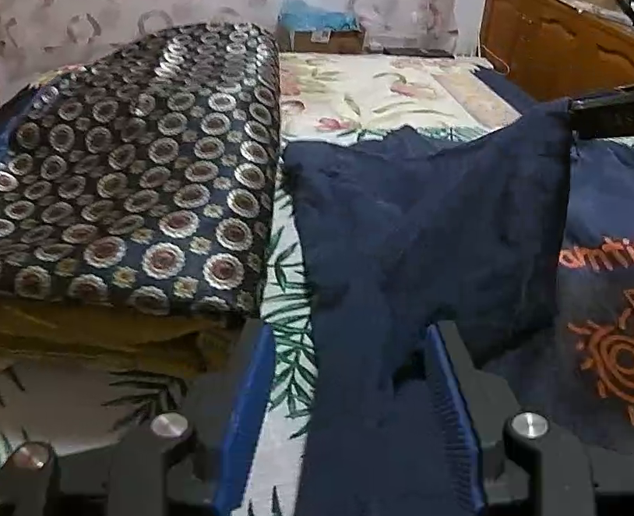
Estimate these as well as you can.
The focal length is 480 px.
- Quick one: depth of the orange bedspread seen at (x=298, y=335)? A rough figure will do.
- I can't tell, because I don't see any orange bedspread.
